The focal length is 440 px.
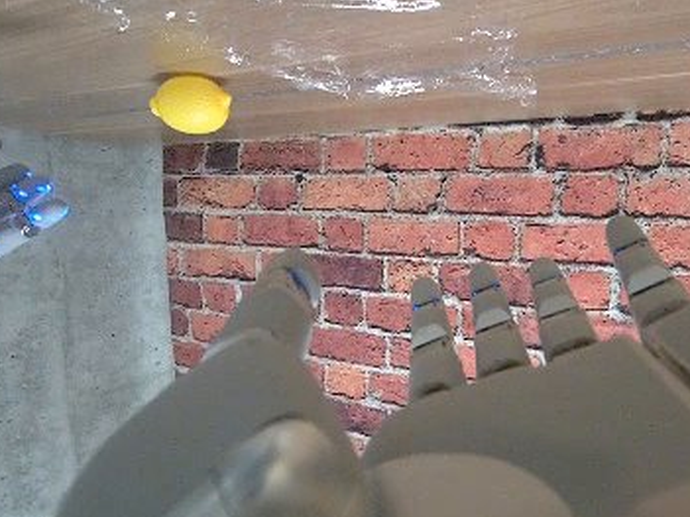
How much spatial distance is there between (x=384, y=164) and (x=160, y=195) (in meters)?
0.644

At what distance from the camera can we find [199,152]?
3.338 ft

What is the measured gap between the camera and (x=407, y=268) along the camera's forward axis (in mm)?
789

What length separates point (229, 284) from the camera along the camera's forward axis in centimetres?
100.8

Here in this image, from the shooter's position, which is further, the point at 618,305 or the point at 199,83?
the point at 618,305

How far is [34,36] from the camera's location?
454 millimetres

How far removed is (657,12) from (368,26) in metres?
0.225

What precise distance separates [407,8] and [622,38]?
19.4 cm

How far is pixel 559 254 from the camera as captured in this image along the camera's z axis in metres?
0.650

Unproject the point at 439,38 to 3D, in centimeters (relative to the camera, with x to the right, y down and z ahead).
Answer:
(8.4, -17.6, 37.3)

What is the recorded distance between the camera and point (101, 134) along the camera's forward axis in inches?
38.26

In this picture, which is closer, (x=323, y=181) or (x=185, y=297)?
(x=323, y=181)

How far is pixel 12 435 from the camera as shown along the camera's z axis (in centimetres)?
95.0

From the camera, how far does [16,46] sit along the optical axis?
1.592 feet

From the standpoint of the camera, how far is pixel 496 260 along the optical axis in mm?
703

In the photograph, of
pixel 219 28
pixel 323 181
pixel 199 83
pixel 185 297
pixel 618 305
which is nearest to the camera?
pixel 219 28

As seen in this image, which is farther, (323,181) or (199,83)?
(323,181)

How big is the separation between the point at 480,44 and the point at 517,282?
1.356ft

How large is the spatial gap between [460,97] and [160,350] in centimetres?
96.0

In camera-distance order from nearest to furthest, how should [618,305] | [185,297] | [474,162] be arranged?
[618,305] → [474,162] → [185,297]

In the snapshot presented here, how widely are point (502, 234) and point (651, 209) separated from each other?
0.750 feet

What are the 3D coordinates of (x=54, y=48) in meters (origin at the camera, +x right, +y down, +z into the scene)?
(-0.262, -0.180, 0.478)

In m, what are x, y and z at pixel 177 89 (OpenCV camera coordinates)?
(-0.172, -0.167, 0.521)
